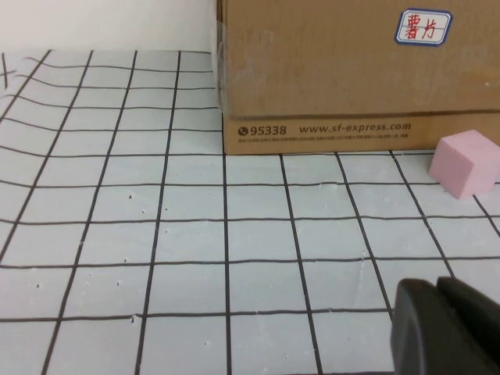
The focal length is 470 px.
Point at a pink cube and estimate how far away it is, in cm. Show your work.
Position in the image: (466, 162)
Endpoints: (453, 196), (478, 132)
Span in the image = √((478 - 453)² + (196 - 132)²) = 69 px
True span ≈ 5.3 cm
Depth = focal length · true span / span in the image = 470 · 5.3 / 69 = 36.1 cm
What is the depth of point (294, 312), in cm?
27.9
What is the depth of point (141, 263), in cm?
30.5
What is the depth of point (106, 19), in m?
0.52
